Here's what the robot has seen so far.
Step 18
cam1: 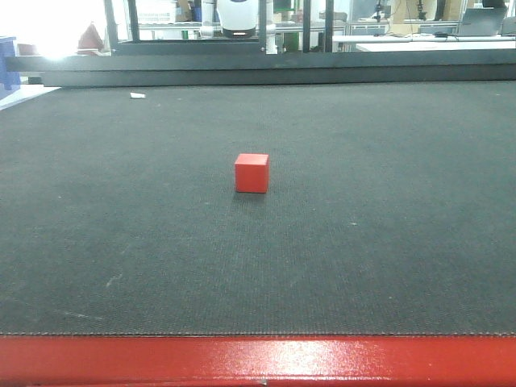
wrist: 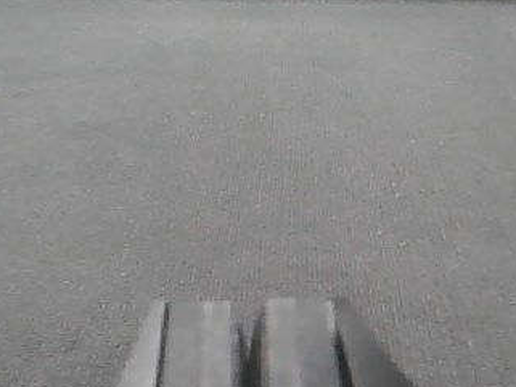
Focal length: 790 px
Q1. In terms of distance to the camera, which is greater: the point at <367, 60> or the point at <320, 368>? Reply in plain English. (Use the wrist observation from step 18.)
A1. The point at <367, 60> lies farther out.

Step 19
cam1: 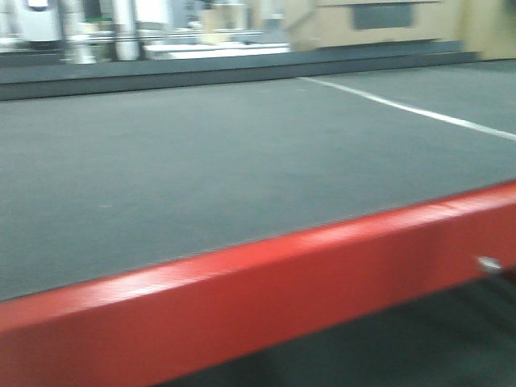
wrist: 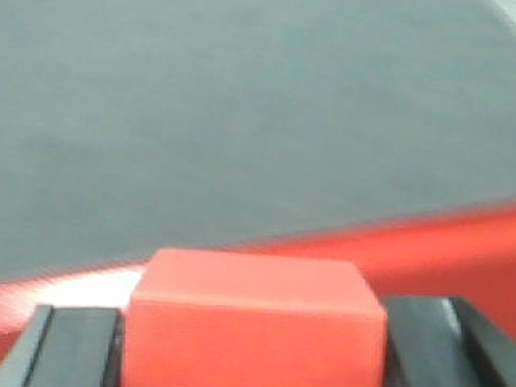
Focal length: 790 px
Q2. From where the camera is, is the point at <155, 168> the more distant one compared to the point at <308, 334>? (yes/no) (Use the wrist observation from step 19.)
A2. yes

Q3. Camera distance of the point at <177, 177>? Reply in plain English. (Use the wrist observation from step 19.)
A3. The point at <177, 177> sits about 0.518 m away.

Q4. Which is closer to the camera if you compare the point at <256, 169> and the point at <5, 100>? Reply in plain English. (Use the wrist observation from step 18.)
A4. the point at <256, 169>

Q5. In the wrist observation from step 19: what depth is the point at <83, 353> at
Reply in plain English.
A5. Maybe 0.095 m.

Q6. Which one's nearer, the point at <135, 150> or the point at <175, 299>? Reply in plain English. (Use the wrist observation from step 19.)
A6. The nearer one is the point at <175, 299>.

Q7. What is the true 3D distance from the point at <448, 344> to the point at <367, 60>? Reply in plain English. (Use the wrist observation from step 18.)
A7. ~0.422 m

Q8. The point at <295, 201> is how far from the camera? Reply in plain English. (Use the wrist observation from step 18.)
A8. Estimated at 0.484 m.

